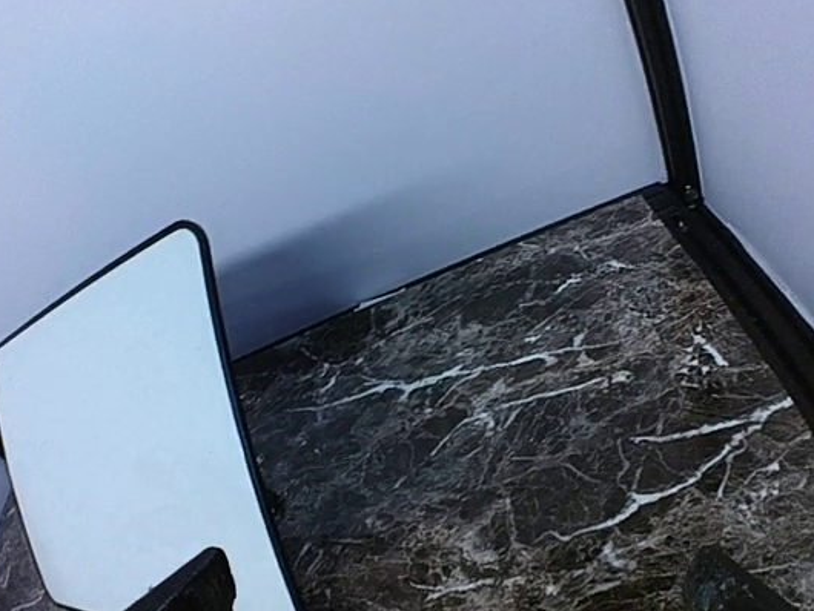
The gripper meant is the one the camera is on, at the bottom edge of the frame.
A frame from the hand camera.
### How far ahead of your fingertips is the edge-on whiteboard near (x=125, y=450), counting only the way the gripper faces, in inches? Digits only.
7.7

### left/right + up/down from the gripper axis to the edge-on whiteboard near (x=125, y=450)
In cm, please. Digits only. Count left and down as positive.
+25.2, +14.7

